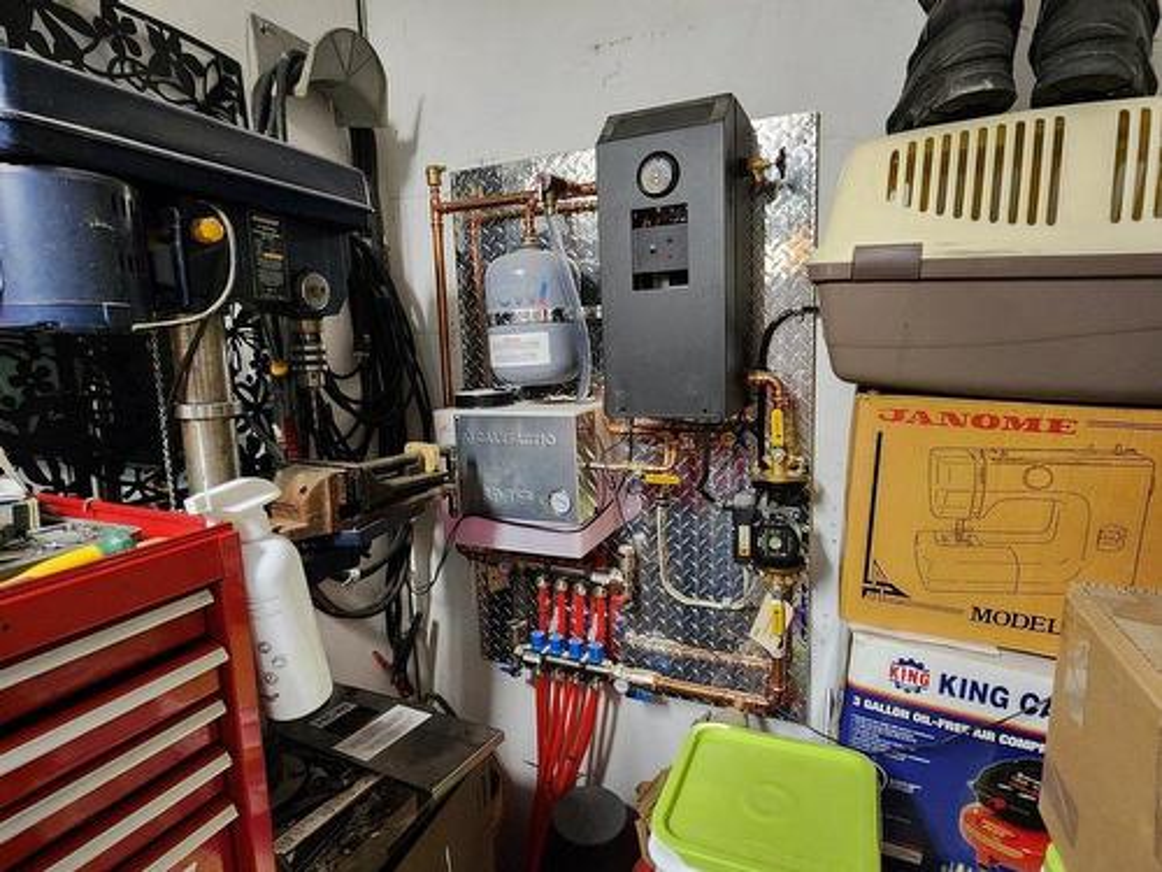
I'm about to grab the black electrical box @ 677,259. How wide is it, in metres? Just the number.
0.26
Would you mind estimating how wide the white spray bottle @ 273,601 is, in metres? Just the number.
0.08
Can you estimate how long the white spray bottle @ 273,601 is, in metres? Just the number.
0.32
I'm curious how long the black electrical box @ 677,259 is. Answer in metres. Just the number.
0.53
